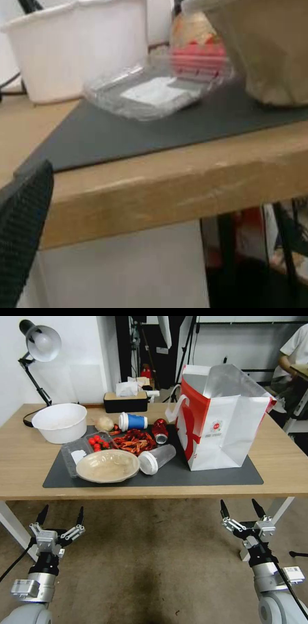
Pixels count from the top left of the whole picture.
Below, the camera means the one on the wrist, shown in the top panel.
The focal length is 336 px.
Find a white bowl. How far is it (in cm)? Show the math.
Location: (79, 48)
Edges: (17, 67), (146, 26)
Span in pixels = √((146 − 17)² + (67 − 26)²) = 135 px
Physical span ≈ 18.9 cm
Depth = focal length × physical span ÷ span in pixels = 336 × 18.9 ÷ 135 = 47.0 cm
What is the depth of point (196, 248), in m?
0.939
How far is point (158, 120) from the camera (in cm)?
27.2
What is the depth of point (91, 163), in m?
0.223
